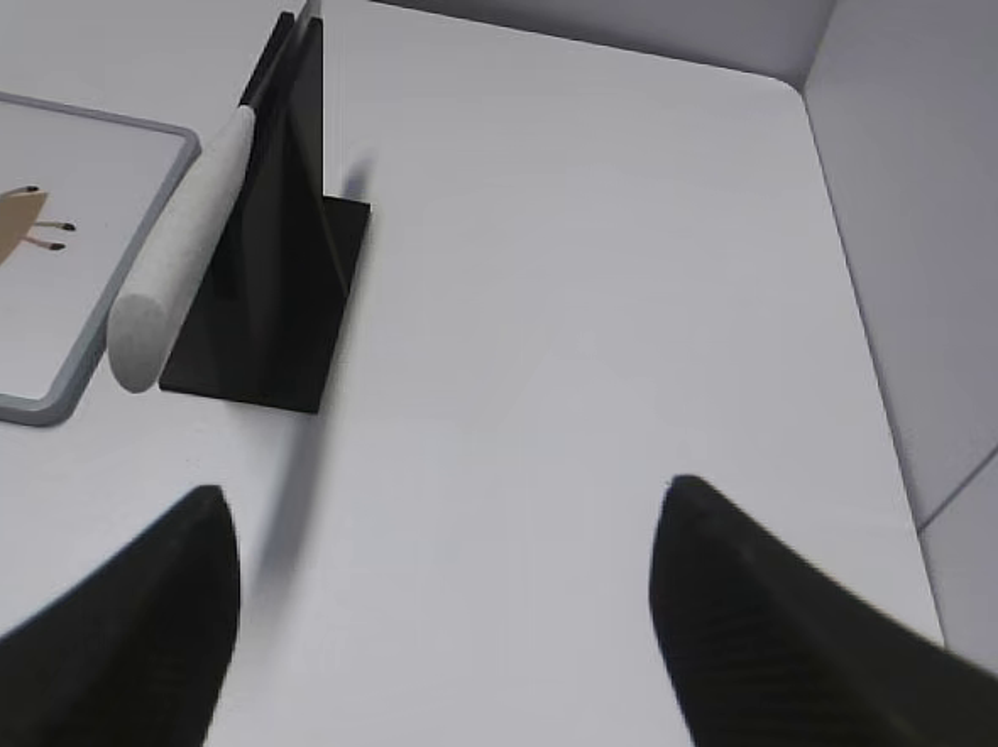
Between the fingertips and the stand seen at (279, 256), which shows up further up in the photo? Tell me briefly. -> The stand seen at (279, 256) is further up in the photo.
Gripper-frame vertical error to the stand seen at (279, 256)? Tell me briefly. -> Move 41 mm down.
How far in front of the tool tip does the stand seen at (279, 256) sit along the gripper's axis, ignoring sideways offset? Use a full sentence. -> Ignoring sideways offset, the stand seen at (279, 256) is ahead of the fingertips along the gripper's axis by 292 mm.
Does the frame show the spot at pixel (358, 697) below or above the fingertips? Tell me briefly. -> The spot at pixel (358, 697) appears below the fingertips in the frame.
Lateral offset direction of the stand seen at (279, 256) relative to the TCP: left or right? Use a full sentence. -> From the hand's current position, the stand seen at (279, 256) is to the left.
